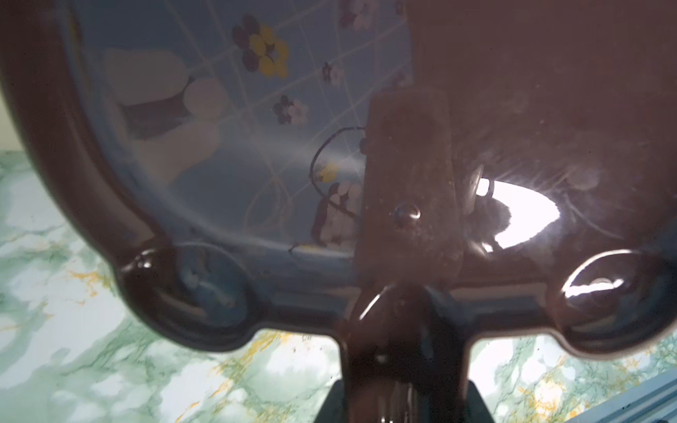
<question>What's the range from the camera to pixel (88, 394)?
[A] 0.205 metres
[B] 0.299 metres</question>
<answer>B</answer>
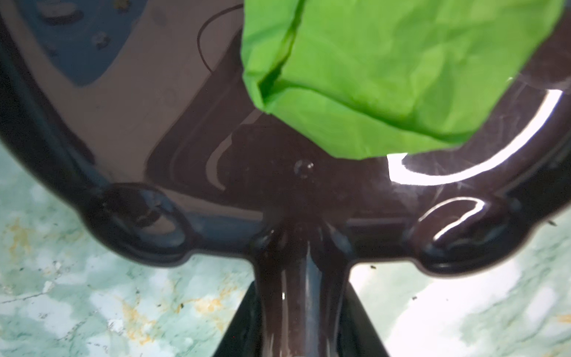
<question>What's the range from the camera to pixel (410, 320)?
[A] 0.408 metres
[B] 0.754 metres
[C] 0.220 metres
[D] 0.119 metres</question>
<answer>D</answer>
